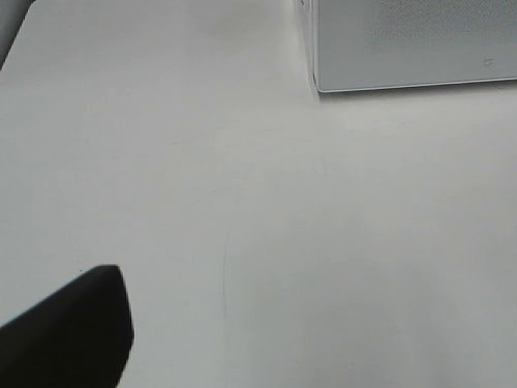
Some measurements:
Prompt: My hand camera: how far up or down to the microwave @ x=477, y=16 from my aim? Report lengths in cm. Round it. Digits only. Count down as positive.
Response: -5

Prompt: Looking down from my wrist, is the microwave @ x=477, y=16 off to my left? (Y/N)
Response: N

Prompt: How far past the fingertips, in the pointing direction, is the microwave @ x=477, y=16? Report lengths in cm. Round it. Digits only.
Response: 41

